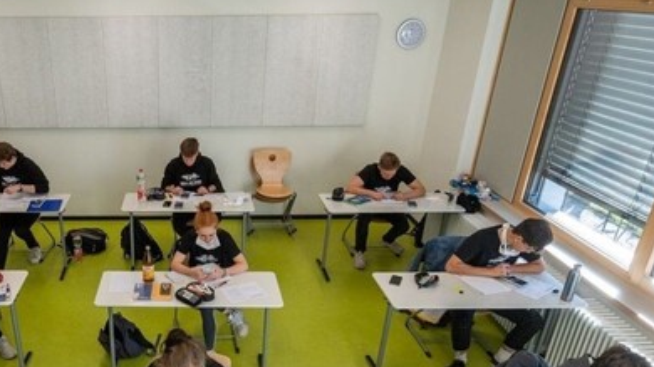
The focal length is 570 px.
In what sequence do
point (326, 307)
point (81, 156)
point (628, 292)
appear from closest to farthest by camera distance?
point (628, 292) → point (326, 307) → point (81, 156)

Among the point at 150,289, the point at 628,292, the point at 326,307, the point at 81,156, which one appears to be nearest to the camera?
the point at 150,289

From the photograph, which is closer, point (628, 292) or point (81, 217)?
point (628, 292)

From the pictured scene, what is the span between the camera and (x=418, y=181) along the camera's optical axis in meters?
7.16

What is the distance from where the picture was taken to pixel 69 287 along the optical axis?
5.59 m

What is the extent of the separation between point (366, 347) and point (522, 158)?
2.56 m

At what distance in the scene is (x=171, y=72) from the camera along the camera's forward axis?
689 cm

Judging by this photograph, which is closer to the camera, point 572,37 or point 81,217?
point 572,37

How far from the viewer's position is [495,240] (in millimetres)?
4973

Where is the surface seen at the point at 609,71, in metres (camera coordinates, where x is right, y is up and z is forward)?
(2.25, 0.89, 5.50)

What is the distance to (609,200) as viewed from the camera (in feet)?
17.7

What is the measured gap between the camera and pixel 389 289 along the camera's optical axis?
4612 millimetres

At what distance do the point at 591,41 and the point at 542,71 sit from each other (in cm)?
47

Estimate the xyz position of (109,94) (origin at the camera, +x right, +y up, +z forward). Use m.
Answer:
(-2.69, 1.11, 6.77)

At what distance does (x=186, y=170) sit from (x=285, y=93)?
5.46 feet

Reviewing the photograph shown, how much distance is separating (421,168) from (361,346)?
10.7 ft

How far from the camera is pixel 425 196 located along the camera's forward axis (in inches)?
268

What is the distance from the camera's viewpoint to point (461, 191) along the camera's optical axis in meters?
6.74

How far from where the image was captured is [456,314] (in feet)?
17.0

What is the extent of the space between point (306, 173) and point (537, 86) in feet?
9.42

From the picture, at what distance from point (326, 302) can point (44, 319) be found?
2858mm

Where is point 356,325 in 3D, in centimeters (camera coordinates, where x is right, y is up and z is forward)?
(25, -139, 558)

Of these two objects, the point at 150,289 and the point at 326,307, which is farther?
the point at 326,307
